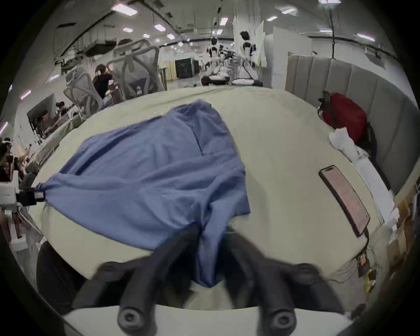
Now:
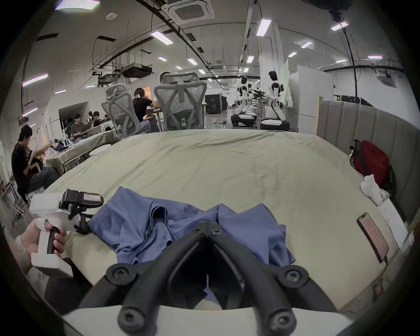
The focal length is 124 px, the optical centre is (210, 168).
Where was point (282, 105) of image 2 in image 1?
[254, 65]
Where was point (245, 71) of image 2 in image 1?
[219, 33]
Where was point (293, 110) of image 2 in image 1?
[268, 71]
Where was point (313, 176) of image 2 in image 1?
[262, 122]
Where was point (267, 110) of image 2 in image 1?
[240, 70]
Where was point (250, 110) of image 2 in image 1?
[223, 72]
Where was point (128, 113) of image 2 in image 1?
[90, 92]
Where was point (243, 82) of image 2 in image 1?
[213, 43]
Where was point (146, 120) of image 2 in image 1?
[108, 95]
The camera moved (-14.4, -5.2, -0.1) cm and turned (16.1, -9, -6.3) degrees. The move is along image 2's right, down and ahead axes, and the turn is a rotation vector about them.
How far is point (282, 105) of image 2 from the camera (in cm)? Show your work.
Match in image 1: (254, 65)
Lens distortion: too large to triangulate
Estimated depth ~ 238.8 cm
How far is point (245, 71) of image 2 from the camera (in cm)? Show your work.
Match in image 1: (219, 33)
Lens distortion: too large to triangulate
Estimated depth ~ 561.5 cm
